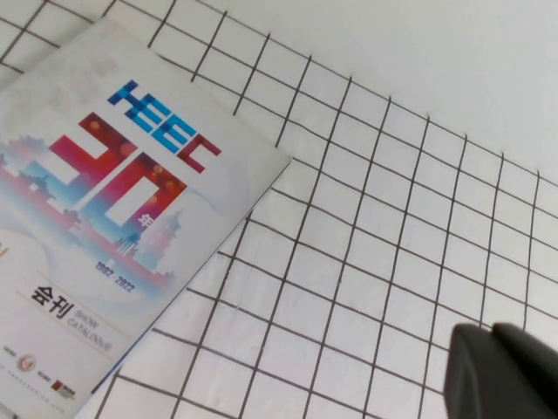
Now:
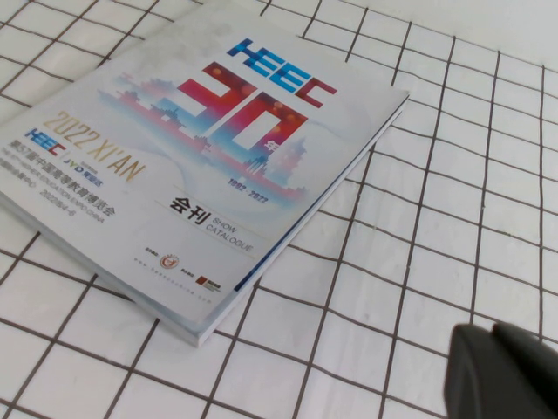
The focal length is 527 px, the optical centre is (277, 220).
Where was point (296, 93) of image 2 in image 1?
[178, 154]
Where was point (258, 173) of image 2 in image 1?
[128, 254]
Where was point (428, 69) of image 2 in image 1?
[318, 120]
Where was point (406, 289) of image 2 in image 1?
[257, 371]
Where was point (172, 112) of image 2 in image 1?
[41, 179]
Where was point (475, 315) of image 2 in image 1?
[312, 394]
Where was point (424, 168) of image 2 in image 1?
[294, 239]
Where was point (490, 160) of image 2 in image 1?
[356, 229]
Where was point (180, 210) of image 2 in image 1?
[41, 302]
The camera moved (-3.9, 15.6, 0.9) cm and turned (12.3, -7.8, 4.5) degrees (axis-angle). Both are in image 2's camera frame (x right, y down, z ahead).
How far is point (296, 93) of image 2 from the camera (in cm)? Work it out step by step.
Match in image 1: (178, 154)
Lens distortion: small
Without the rotation = (178, 154) rotated by (-12.3, 7.8, -4.5) degrees = (251, 273)
Shift in y = 273 - 93 = 180 px
Pixels from centre = 273 - 220 = 53 px
Depth = (focal length · move down - pixels from centre · move ahead) / shift = (527 · 15.6 - 53 · 0.9) / 180 = (8221.2 - 47.7) / 180 = 8173.5 / 180 = 45.4 cm
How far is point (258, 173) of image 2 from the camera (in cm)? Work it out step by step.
Match in image 1: (128, 254)
Lens distortion: small
Without the rotation = (128, 254) rotated by (-12.3, 7.8, -4.5) degrees = (207, 378)
Shift in y = 378 - 173 = 205 px
Pixels from centre = 378 - 220 = 158 px
Depth = (focal length · move down - pixels from centre · move ahead) / shift = (527 · 15.6 - 158 · 0.9) / 205 = (8221.2 - 142.2) / 205 = 8079 / 205 = 39.4 cm
